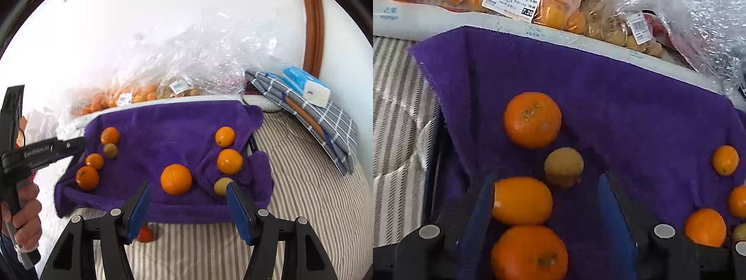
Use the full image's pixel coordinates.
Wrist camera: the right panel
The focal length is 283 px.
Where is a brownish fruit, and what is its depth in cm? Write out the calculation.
Pixel: (563, 166)
Edge pixels: (563, 147), (563, 188)
Size in the image = 188 − 147 = 41 px
Actual size ≈ 2.8 cm
Depth = focal length × actual size / size in the image = 283 × 2.8 / 41 = 19.3 cm
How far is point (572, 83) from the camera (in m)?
0.24
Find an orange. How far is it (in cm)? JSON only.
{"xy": [522, 200], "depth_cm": 15.4}
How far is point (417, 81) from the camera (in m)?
0.21
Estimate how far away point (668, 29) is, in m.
0.31
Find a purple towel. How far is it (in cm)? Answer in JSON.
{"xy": [642, 108], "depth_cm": 27.3}
